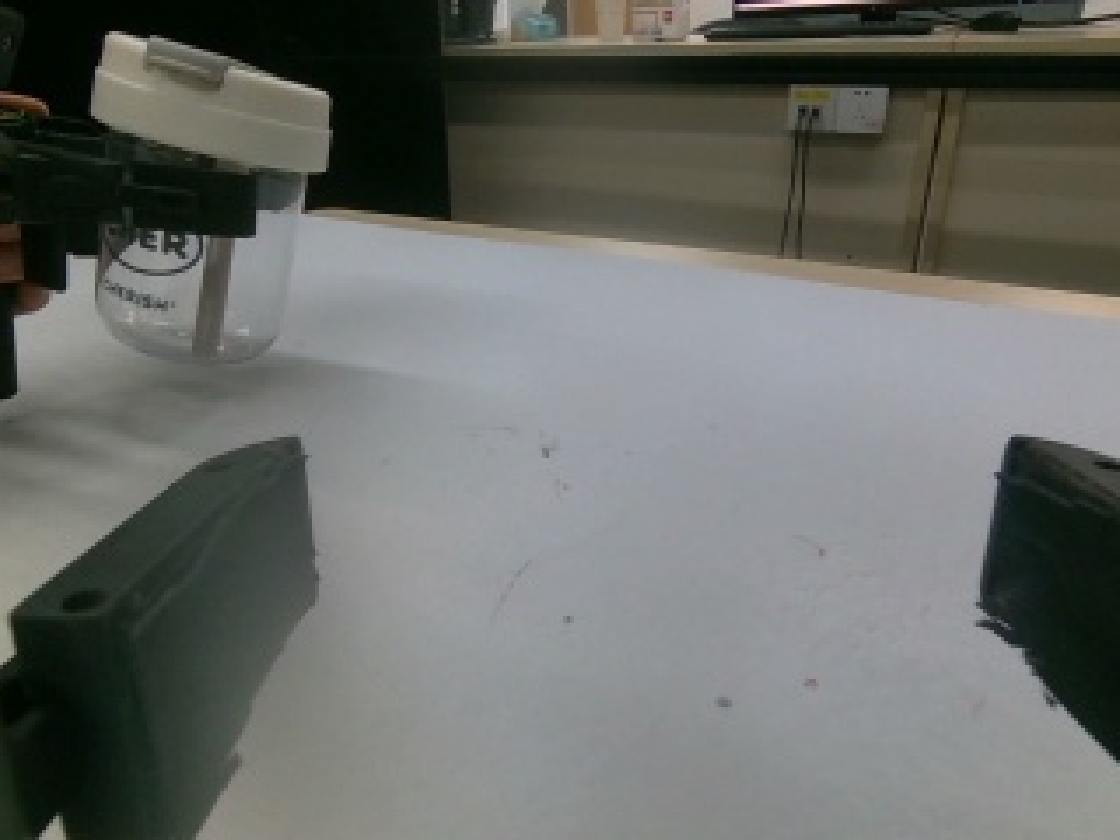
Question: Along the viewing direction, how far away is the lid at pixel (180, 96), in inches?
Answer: ~10.5 inches

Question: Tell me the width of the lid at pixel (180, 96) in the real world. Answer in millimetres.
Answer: ~35 millimetres

